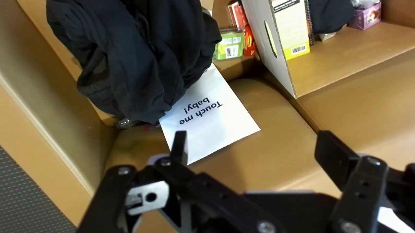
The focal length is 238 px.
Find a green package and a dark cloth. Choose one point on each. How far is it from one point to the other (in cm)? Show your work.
Green package: pixel (230, 47), depth ≈ 73.3 cm
Dark cloth: pixel (330, 16), depth ≈ 70.3 cm
Offset in the image plane ≈ 30.3 cm
Depth offset = 73.3 − 70.3 = 3.0 cm
Total distance = √(offset in the image plane² + depth offset²) = √(30.3² + 3.0²) = 30.4 cm
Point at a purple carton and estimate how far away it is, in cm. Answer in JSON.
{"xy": [366, 17], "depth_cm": 69.8}
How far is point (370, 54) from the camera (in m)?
0.644
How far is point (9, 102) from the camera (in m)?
0.460
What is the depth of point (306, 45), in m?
0.730
